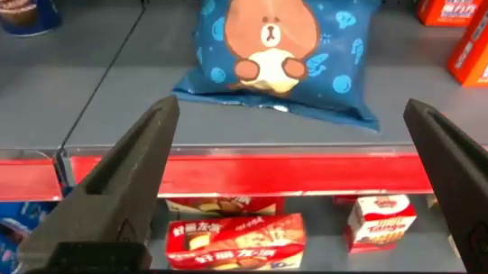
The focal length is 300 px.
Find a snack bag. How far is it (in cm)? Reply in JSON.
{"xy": [290, 4], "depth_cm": 22.8}
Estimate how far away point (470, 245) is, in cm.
8.3
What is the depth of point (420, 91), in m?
0.310
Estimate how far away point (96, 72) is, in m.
0.310
